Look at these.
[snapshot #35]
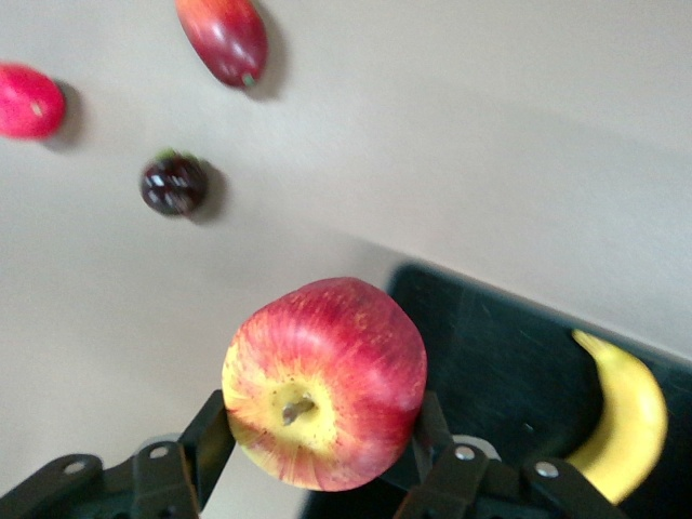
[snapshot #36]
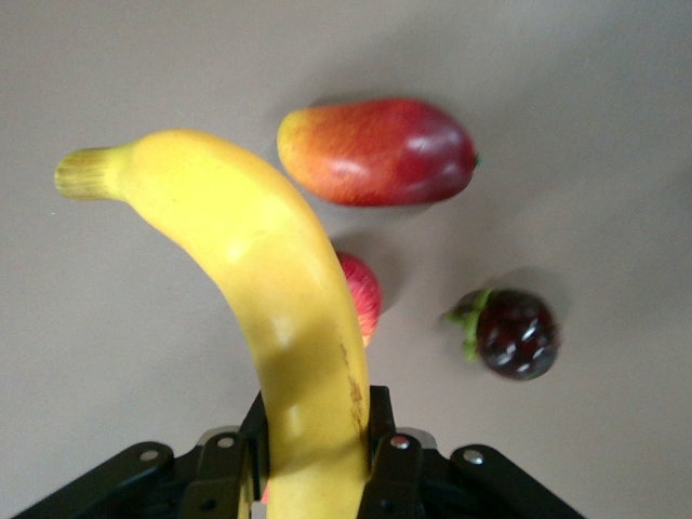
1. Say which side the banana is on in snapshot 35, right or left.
Right.
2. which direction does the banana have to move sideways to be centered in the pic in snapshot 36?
Right.
